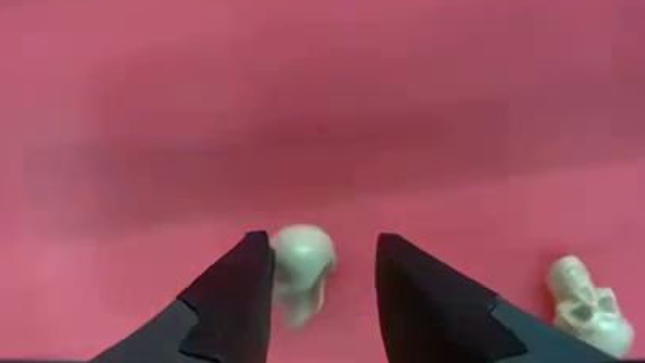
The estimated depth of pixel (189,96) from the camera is 0.112 meters.
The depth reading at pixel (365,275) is 0.122 meters.
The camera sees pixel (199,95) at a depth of 0.112 meters.
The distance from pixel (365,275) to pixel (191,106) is 0.055 meters.
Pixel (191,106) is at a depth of 0.112 meters.
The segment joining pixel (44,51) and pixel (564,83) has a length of 0.114 meters.
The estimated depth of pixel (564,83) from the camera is 0.117 meters.
